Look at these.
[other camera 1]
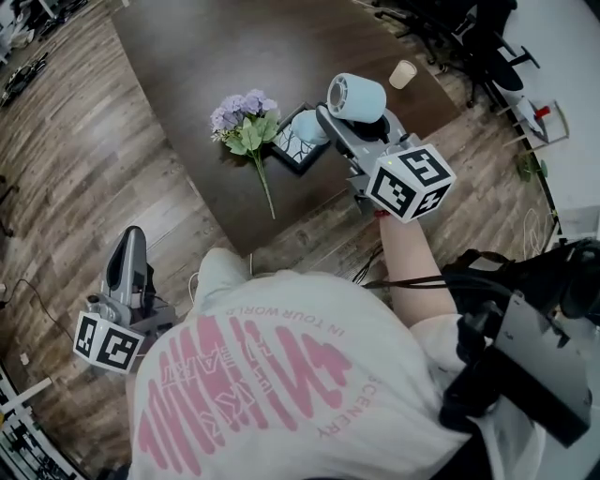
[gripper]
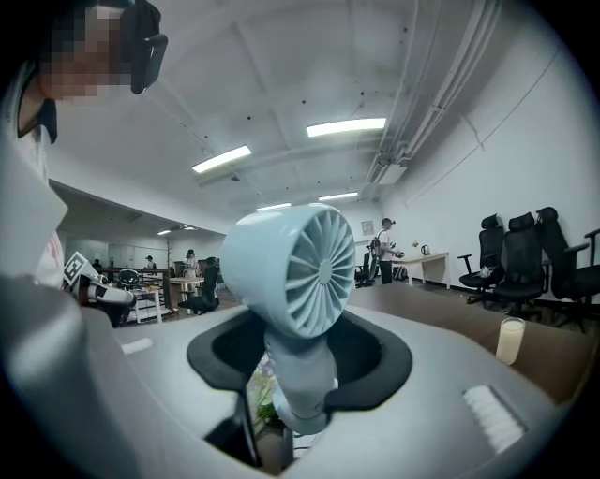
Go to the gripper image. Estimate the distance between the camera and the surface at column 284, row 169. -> The surface at column 284, row 169 lies at roughly 12.5 ft from the camera.
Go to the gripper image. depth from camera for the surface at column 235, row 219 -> Along the camera's viewing axis, the surface at column 235, row 219 is 17.9 ft out.
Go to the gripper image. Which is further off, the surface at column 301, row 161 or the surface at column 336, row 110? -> Looking at the surface at column 301, row 161 and the surface at column 336, row 110, the one further back is the surface at column 301, row 161.
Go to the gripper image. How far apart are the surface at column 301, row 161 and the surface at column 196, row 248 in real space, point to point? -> distance from the surface at column 301, row 161 to the surface at column 196, row 248 is roughly 18.6 ft
